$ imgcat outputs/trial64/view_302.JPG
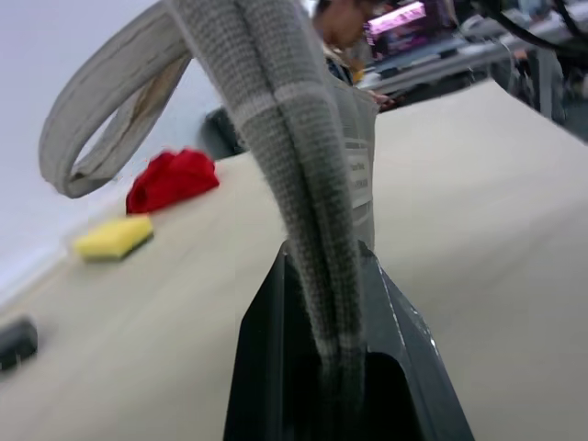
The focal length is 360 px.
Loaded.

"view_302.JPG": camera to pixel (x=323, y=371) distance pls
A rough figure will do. approx. 6 centimeters
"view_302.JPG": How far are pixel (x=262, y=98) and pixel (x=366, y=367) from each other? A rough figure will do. approx. 5 centimeters
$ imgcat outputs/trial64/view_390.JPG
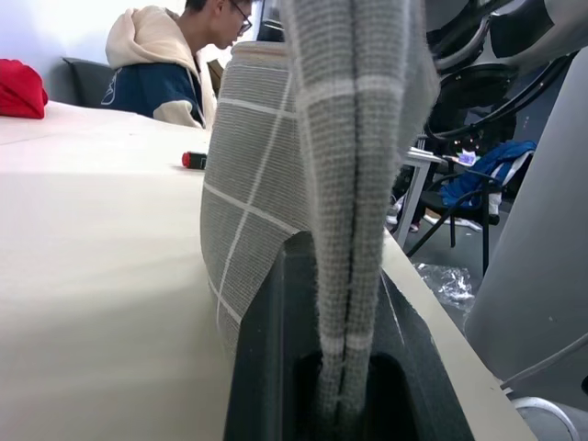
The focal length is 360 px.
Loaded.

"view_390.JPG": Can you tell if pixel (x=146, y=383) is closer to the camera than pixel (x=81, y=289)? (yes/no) yes
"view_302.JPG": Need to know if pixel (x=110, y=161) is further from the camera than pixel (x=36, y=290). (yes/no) no
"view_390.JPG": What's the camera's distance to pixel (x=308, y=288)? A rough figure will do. approx. 7 centimeters
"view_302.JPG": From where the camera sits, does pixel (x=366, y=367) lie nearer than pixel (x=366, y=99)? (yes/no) yes
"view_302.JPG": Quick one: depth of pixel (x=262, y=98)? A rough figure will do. approx. 5 centimeters
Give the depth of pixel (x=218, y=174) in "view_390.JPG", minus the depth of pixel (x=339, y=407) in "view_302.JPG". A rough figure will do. 8 centimeters
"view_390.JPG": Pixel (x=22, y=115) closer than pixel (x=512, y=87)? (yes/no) no
